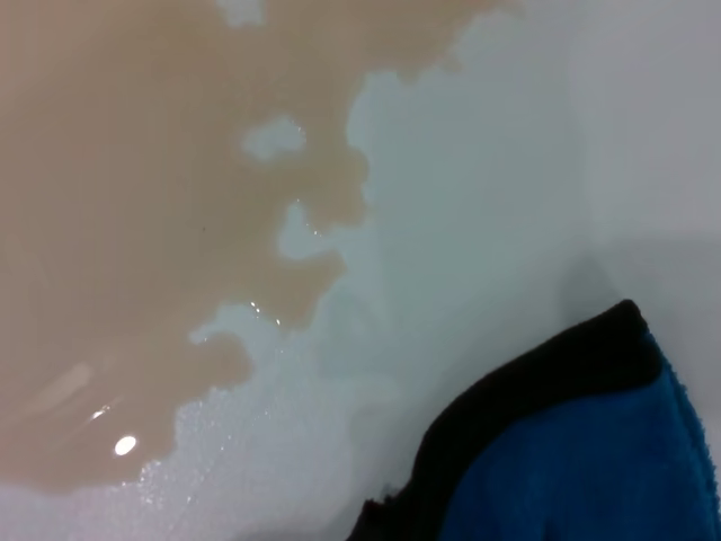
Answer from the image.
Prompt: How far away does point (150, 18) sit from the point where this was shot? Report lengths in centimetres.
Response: Seen from the camera, point (150, 18) lies at a depth of 19 cm.

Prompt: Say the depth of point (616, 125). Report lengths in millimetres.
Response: In camera coordinates, point (616, 125) has a depth of 184 mm.

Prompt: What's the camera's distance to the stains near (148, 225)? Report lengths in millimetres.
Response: Measured from the camera, the stains near (148, 225) is 178 mm away.

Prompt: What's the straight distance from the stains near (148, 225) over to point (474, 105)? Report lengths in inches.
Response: Between the stains near (148, 225) and point (474, 105), the distance is 4 in.

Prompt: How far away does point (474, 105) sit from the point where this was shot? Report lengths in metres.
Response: In this image, the depth of point (474, 105) is roughly 0.18 m.

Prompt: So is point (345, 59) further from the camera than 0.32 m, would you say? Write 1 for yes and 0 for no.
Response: 0

